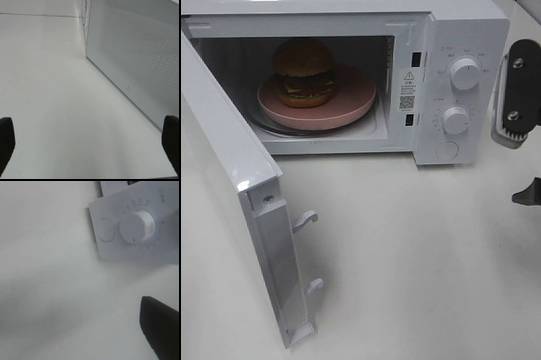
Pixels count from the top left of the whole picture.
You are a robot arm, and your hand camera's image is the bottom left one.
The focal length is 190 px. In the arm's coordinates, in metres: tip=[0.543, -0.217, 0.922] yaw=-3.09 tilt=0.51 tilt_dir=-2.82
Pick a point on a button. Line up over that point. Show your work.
Button: at (106, 230)
Spot straight below the gripper: (9, 268)
Offset right in the picture ≈ 0.138 m
Offset up in the picture ≈ 0.050 m
Picture right, in the arm's axes = (cos(yaw), sin(yaw)) = (cos(-3.09), sin(-3.09)) = (-0.999, -0.052)
Picture up, in the arm's axes = (-sin(yaw), cos(yaw)) = (0.052, -0.999)
Move = offset right × picture right + offset up × picture up = 0.138 × (-0.999, -0.052) + 0.050 × (0.052, -0.999) = (-0.135, -0.057) m
Goal = tip + move = (0.543, -0.217) + (-0.135, -0.057) = (0.408, -0.274) m
Length of the move = √((-0.135)² + (-0.057)²) = 0.147 m
Lined up to begin with (within 0.02 m)? 0.147 ≥ 0.02, so no
